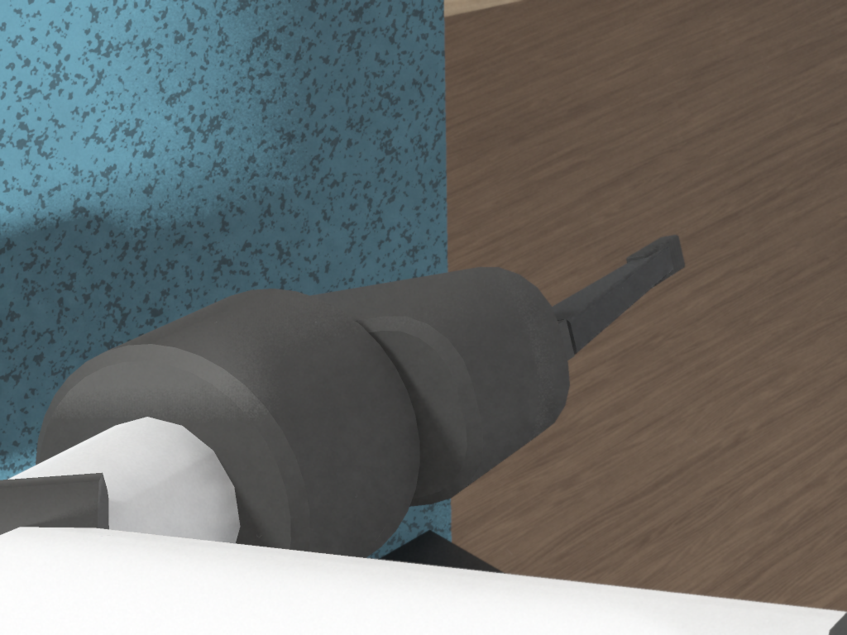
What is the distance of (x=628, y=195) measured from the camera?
3.137 metres

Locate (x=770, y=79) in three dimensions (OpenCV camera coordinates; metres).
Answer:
(0.551, -0.377, 3.486)

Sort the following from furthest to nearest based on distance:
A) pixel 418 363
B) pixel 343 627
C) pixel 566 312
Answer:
pixel 566 312
pixel 418 363
pixel 343 627

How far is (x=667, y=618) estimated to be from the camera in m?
0.311

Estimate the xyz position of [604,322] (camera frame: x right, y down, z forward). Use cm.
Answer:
(4.9, 0.1, 59.0)

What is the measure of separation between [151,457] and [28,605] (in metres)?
0.081

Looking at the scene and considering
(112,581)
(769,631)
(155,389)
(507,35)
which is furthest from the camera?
(507,35)

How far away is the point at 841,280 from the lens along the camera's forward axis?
114.43 inches

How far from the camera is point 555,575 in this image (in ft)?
7.709

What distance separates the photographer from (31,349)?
2.274 ft

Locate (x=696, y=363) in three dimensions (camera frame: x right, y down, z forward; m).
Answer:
(0.339, 0.057, 2.728)

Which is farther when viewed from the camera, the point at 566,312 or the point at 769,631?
the point at 566,312

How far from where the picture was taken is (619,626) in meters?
0.312

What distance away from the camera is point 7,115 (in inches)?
25.76

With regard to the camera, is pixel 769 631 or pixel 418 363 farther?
pixel 418 363

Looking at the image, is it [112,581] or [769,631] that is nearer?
[769,631]

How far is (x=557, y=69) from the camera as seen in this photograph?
353.5 centimetres

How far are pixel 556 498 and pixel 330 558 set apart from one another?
2.126 metres

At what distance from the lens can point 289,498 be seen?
0.467 meters

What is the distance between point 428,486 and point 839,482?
6.675ft

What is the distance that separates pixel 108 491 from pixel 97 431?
4.5cm

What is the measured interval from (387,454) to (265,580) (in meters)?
0.145

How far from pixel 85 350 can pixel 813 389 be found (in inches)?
80.60
